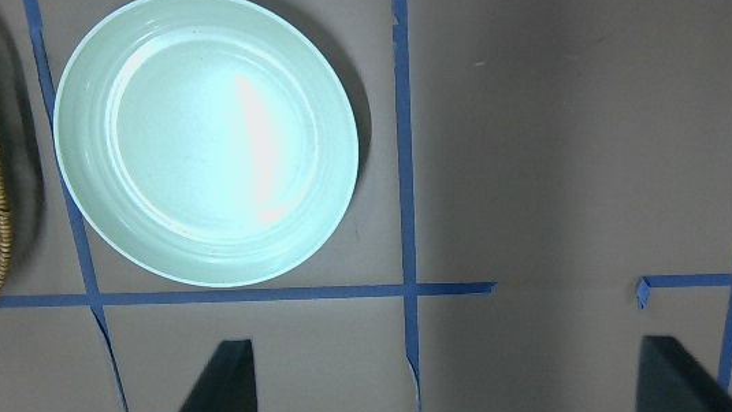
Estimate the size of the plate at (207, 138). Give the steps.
True size ≈ 19.8 cm
Opposite edges: (94, 27), (316, 249)
Apparent size = √((316 − 94)² + (249 − 27)²) = 314 px
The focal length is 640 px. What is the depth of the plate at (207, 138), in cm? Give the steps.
Depth = focal length × true size ÷ apparent size = 640 × 19.8 ÷ 314 = 40.4 cm
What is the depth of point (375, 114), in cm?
43.1
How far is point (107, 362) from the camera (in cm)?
50.5
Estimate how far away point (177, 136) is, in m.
0.43
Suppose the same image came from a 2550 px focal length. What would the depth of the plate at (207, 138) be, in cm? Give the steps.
Depth = focal length × true size ÷ apparent size = 2550 × 19.8 ÷ 314 = 160.8 cm
